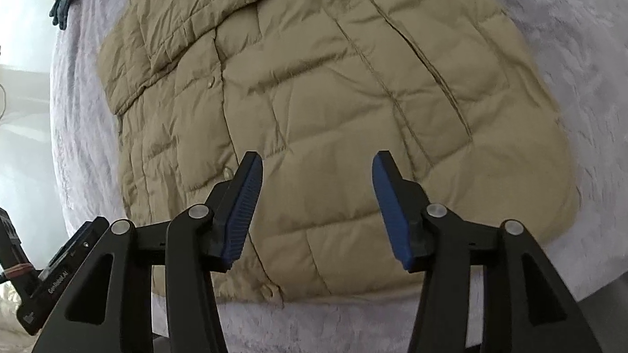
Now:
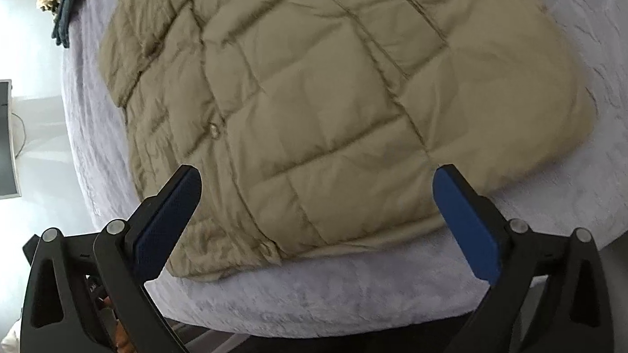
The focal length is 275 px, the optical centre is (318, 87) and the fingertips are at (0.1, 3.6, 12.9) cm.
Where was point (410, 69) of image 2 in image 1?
[436, 158]
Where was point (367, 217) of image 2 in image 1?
[375, 278]
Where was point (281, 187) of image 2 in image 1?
[296, 242]
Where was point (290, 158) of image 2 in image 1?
[311, 219]
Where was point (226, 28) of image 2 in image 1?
[256, 77]
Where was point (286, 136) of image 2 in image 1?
[310, 199]
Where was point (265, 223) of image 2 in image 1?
[274, 271]
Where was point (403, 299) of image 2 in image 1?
[390, 342]
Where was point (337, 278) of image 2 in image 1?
[332, 320]
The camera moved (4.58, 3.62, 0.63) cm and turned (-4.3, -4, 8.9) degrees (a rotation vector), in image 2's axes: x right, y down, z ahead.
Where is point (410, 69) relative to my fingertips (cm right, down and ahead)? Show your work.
Same point in image 1: (436, 158)
Lens distortion: too large to triangulate
Depth ≈ 17.3 cm
Right of the camera ≈ 6.1 cm
Down from the camera ≈ -1.2 cm
From the fingertips = (right, down, depth) − fingertips = (6.1, -1.2, 17.3) − (0.1, 3.6, 12.9) = (6.0, -4.8, 4.4) cm
Between the fingers? no
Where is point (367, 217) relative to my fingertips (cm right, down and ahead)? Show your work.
Same point in image 1: (375, 278)
Lens distortion: too large to triangulate
Depth ≈ 17.8 cm
Right of the camera ≈ 3.5 cm
Down from the camera ≈ 9.3 cm
From the fingertips = (right, down, depth) − fingertips = (3.5, 9.3, 17.8) − (0.1, 3.6, 12.9) = (3.4, 5.7, 4.9) cm
Between the fingers? no
